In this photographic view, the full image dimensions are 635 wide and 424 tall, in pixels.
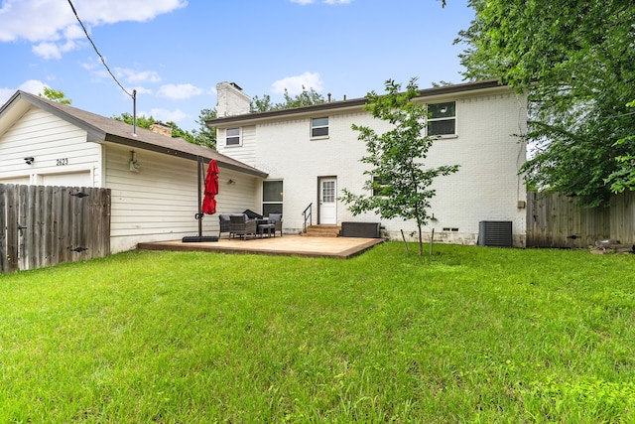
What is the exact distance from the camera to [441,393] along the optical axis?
1647 millimetres

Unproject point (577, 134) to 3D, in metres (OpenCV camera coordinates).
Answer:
(6.68, -1.99, 7.22)

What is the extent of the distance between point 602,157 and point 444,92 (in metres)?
4.45

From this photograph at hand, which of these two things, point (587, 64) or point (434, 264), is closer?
point (434, 264)

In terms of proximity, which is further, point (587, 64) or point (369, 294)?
point (587, 64)

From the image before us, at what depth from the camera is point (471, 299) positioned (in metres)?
3.18

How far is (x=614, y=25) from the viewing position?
5.78 m

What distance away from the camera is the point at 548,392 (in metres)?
1.63

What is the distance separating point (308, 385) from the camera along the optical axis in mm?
1725

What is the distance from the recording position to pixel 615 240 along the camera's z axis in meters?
7.13

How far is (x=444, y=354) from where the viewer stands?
2.06 meters

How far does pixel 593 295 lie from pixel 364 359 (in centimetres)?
316

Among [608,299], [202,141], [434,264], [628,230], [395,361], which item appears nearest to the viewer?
[395,361]

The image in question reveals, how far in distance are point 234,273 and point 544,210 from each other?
29.6 feet

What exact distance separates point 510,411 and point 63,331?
336cm

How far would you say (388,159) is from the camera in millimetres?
5746

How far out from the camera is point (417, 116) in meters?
5.71

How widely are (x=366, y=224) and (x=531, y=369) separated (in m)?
8.29

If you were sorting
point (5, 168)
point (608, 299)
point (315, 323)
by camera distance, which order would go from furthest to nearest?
point (5, 168), point (608, 299), point (315, 323)

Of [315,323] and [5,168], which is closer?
[315,323]

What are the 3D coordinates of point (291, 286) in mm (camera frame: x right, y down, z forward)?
(-347, 982, 3717)

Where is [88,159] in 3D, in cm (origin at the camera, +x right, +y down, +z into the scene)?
(-556, -128, 685)

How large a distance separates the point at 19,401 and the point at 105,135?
20.2 feet
